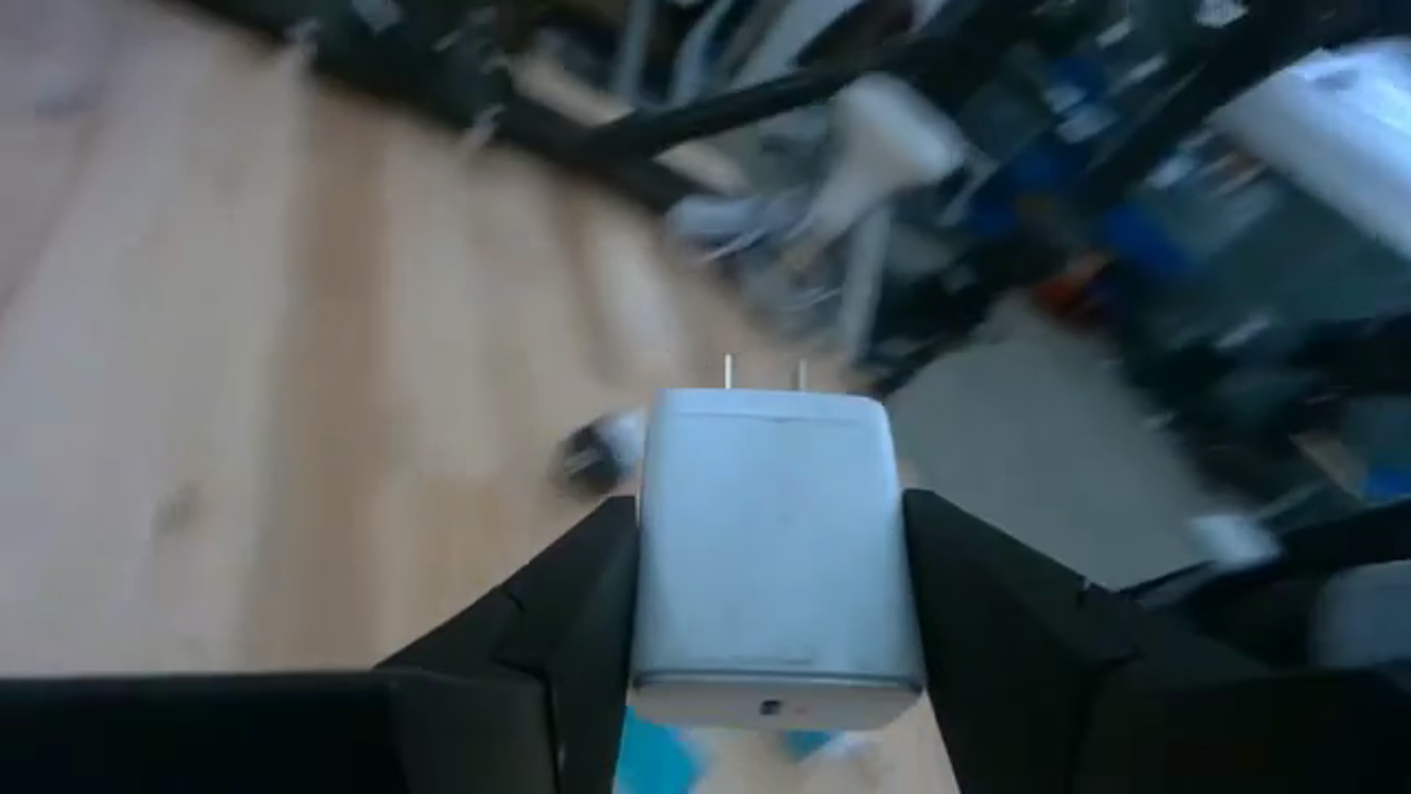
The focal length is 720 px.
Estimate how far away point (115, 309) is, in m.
0.239
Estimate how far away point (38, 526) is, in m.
0.186
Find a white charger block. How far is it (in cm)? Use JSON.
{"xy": [777, 647], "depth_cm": 8.9}
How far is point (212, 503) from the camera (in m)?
0.215
